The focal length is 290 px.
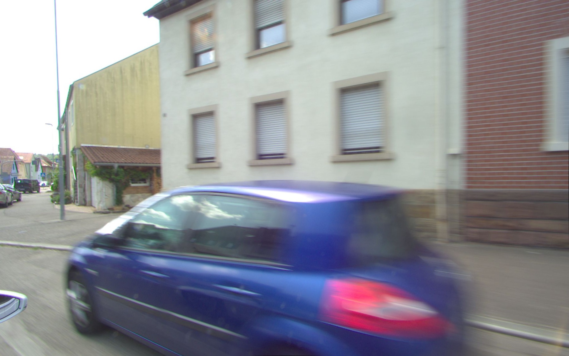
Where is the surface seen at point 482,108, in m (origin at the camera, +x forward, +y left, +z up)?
(5.53, -3.76, 1.37)

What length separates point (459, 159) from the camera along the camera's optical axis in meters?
5.73

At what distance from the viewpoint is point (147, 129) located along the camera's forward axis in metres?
19.2

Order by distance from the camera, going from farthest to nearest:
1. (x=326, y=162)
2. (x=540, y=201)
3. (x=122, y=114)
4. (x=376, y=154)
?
1. (x=122, y=114)
2. (x=326, y=162)
3. (x=376, y=154)
4. (x=540, y=201)

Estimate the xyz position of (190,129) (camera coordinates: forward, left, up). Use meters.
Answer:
(9.48, 3.09, 1.69)

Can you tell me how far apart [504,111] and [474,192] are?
1521mm

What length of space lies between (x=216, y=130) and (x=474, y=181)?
6806mm

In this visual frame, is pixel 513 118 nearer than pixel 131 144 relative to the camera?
Yes

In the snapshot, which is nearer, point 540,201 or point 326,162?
point 540,201

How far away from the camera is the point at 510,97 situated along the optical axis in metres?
5.32

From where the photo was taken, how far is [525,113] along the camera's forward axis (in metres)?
5.23

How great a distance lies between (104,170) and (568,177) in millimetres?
15162

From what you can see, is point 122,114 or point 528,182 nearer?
point 528,182

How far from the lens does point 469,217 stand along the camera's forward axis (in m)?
5.66

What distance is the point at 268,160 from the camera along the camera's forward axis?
7905mm

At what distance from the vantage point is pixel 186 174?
9681 mm

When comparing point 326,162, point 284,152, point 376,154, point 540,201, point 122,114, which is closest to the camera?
point 540,201

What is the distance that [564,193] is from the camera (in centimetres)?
495

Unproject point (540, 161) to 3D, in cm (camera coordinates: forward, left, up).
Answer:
(512, -451, 37)

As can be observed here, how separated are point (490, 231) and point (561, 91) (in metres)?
2.57

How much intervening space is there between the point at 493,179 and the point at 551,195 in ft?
2.80

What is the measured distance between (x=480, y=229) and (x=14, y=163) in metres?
88.6

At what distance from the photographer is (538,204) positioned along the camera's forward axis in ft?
16.8
